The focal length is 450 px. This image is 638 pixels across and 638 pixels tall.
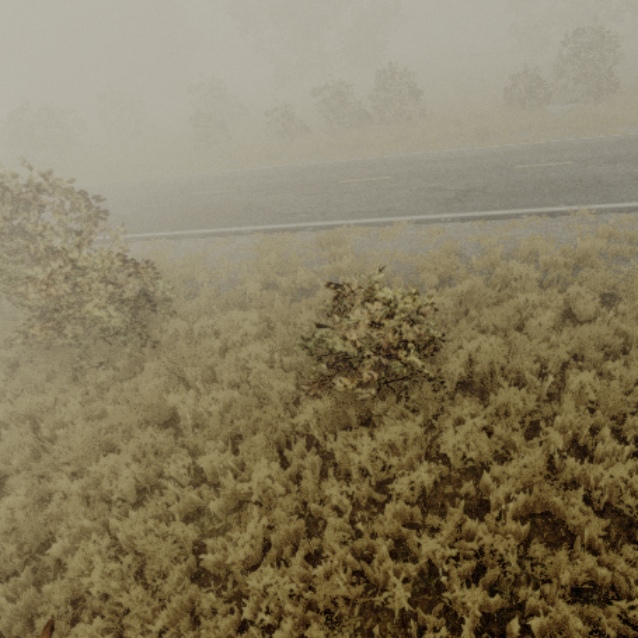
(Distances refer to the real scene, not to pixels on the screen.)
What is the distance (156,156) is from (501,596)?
2675 centimetres

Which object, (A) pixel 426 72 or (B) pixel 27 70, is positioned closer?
(A) pixel 426 72

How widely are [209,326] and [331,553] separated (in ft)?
18.0

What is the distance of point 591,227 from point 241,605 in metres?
10.4

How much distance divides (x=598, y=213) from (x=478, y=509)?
900cm

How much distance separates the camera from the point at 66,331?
8.44 meters

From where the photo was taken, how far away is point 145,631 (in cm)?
455

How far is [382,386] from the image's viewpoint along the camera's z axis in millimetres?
6886

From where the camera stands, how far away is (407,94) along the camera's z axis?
24.2m

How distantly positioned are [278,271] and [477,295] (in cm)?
464

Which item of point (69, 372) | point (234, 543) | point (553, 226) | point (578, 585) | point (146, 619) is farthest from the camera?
point (553, 226)

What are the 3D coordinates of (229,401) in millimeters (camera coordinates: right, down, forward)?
(-1385, 1309, 7259)

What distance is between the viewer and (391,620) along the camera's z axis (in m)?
4.30

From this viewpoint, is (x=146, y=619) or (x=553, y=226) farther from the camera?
(x=553, y=226)

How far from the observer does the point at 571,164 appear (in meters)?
13.4

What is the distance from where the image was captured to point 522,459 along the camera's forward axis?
5042 mm

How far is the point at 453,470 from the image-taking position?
219 inches

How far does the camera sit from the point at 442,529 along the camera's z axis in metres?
4.72

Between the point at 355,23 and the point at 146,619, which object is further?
the point at 355,23

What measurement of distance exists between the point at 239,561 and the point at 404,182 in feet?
41.1

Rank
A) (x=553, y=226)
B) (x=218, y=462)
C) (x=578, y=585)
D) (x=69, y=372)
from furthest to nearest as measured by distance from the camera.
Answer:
1. (x=553, y=226)
2. (x=69, y=372)
3. (x=218, y=462)
4. (x=578, y=585)
